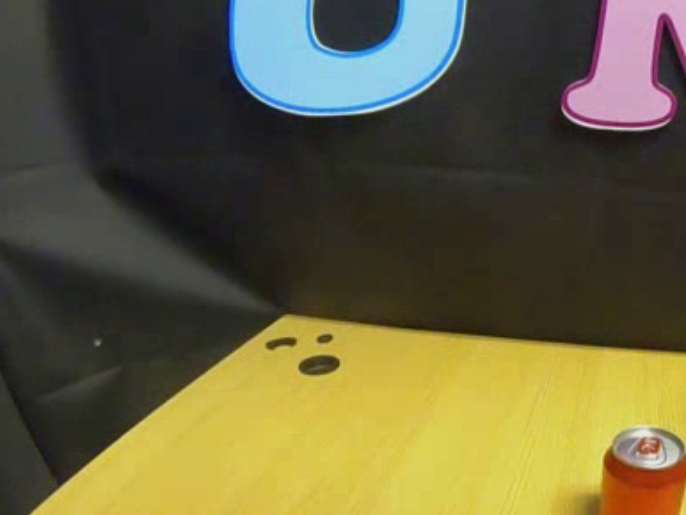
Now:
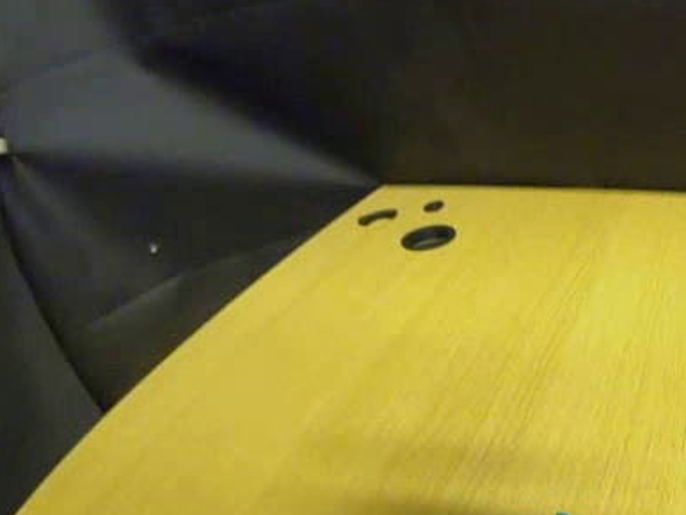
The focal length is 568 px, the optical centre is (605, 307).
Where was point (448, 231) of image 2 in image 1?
[334, 361]
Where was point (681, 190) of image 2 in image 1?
[509, 335]
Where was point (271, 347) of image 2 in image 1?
[203, 438]
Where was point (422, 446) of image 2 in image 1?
[307, 510]
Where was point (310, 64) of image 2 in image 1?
[235, 215]
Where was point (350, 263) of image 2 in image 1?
[259, 379]
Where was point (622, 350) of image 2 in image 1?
[442, 456]
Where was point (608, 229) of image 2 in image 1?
[449, 365]
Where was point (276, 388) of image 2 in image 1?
[209, 467]
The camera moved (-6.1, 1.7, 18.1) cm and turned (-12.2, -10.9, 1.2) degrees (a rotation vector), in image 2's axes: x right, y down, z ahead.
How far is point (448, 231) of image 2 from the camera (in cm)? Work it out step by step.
Same point in image 1: (334, 361)
Lens distortion: too large to triangulate
Estimated depth ≈ 52.1 cm
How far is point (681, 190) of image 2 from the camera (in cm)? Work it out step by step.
Same point in image 1: (509, 335)
Lens distortion: too large to triangulate
Estimated depth ≈ 55.4 cm
